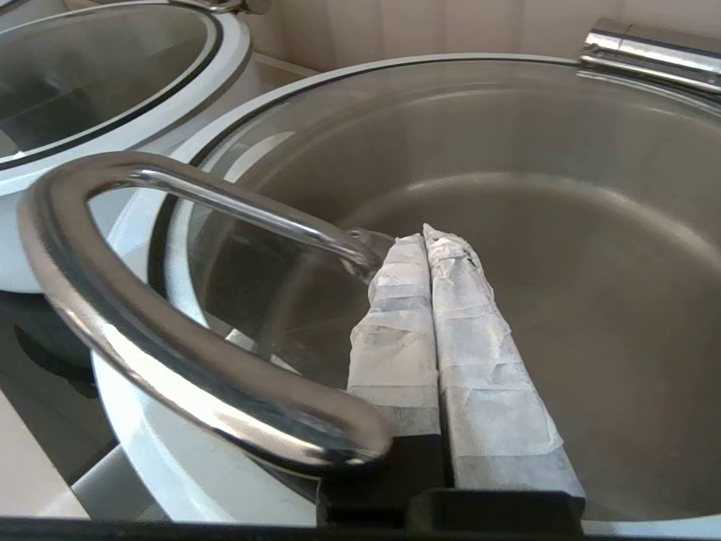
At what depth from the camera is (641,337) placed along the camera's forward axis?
255 mm

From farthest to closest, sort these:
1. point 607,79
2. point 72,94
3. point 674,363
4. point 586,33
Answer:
point 72,94 > point 586,33 > point 607,79 > point 674,363

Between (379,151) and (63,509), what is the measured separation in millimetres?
277

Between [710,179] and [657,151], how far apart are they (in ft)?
0.109

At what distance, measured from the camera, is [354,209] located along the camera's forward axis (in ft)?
0.985

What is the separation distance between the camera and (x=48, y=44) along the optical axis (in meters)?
0.524

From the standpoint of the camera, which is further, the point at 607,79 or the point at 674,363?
the point at 607,79

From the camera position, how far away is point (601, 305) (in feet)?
0.899

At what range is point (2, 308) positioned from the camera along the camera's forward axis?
409 millimetres

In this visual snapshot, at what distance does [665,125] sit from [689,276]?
0.089m

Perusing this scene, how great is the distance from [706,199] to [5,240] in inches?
18.01

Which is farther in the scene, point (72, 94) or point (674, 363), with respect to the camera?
point (72, 94)

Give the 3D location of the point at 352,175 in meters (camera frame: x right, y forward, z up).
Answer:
(-0.004, 0.292, 0.057)

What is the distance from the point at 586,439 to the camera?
225 millimetres

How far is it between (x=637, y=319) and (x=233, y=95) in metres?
0.339

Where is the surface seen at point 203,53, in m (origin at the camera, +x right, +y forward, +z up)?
(-0.134, 0.418, 0.185)

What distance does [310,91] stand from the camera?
264mm

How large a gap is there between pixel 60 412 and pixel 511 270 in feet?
1.017

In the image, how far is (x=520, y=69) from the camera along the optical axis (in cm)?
29.3

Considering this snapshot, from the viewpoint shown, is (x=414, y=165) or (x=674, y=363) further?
(x=414, y=165)

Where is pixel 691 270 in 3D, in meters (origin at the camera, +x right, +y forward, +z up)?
(0.185, 0.255, 0.000)

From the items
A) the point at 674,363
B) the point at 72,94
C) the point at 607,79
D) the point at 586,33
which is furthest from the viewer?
the point at 72,94

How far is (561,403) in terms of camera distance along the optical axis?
241 millimetres
